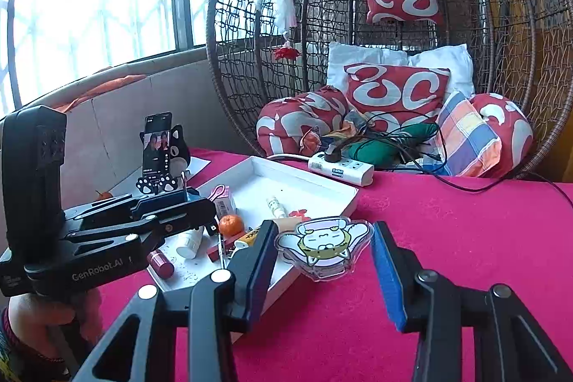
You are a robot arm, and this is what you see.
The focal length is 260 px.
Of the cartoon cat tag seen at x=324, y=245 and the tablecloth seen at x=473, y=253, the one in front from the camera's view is the cartoon cat tag.
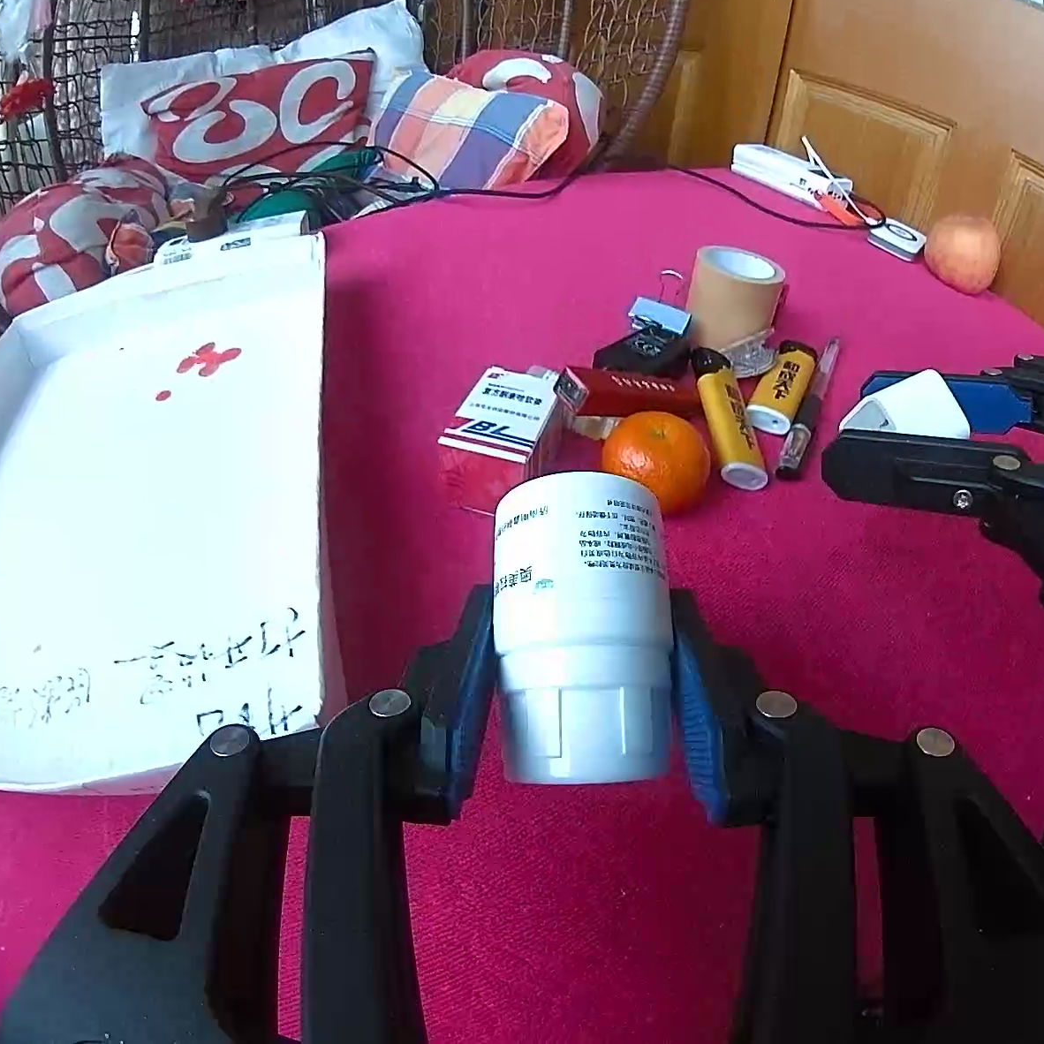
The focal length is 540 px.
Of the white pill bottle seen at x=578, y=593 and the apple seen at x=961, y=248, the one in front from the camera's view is the white pill bottle.
